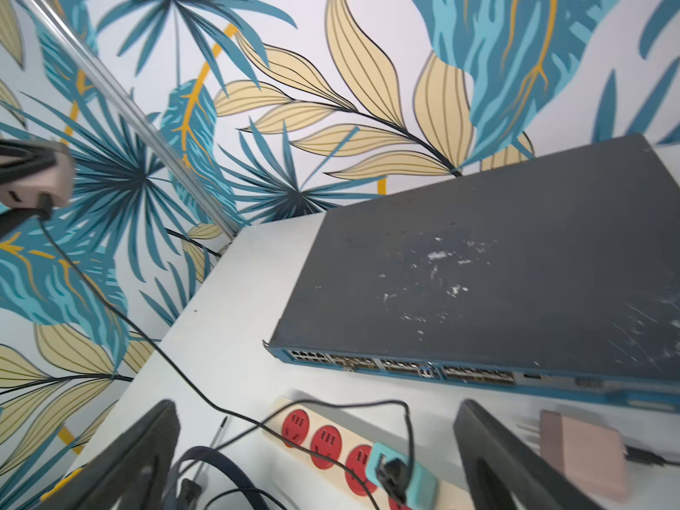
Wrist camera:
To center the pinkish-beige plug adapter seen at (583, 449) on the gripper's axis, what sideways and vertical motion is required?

Right by 7.6 inches; down by 4.8 inches

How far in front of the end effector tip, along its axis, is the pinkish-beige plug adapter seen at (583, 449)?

Approximately 2.5 inches

